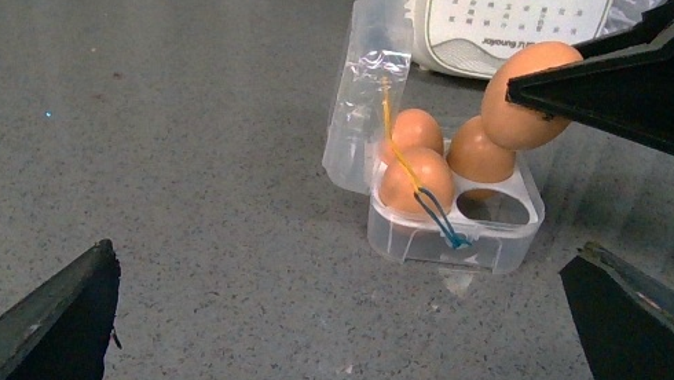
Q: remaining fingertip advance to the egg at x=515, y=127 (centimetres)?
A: About 17.2 centimetres.
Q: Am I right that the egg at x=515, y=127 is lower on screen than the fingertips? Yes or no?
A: No.
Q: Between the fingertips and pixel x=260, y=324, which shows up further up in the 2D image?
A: The fingertips.
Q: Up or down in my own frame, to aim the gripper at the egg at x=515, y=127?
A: Down.
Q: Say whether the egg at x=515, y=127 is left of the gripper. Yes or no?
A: No.
